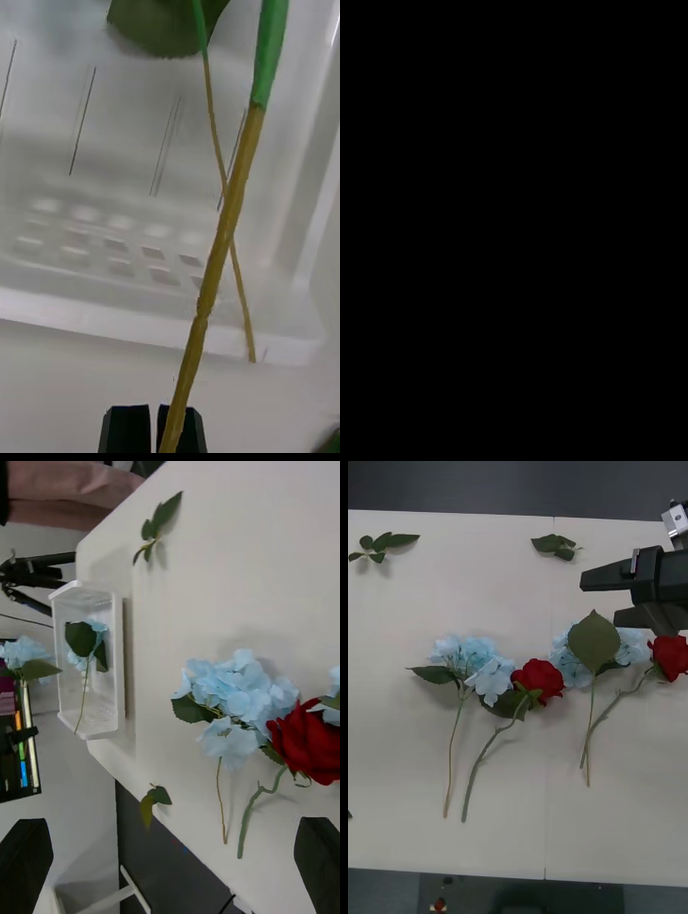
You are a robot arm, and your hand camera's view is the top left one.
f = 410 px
is the spot at column 60, row 185 closer than 20 inches to the camera Answer: yes
Is it the spot at column 135, row 61 or the spot at column 283, row 434 that's closer to the camera? Answer: the spot at column 135, row 61
Can you tell how far the spot at column 305, row 447 is from the camera (inches)? Answer: about 14.5 inches
Who's closer to the camera, the spot at column 92, row 80 or the spot at column 132, row 368? Answer: the spot at column 92, row 80
